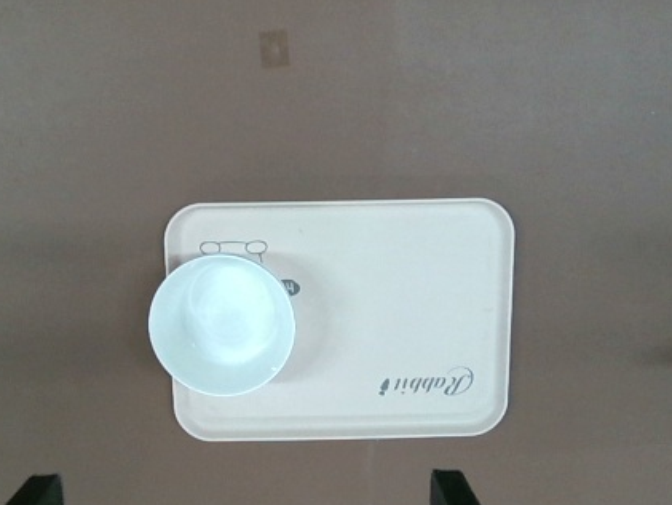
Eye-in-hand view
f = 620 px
what is distance of pixel (133, 26) to the camera
A: 1112 mm
B: 2433 mm
C: 232 mm
D: 508 mm
D
Guess how far pixel (270, 262) is from the lens.
A: 1709 mm
B: 550 mm
C: 803 mm
D: 1171 mm
B
What's the range from the camera to pixel (351, 167)?
A: 2366 mm
B: 1132 mm
C: 4946 mm
D: 541 mm
D
the depth at pixel (577, 446)?
A: 321 mm
B: 601 mm
C: 171 mm
B
From the camera, how far is pixel (522, 71)?
A: 308 mm
B: 538 mm
B
How far off is pixel (525, 103) from pixel (133, 26)?
A: 180 mm
B: 341 mm
B
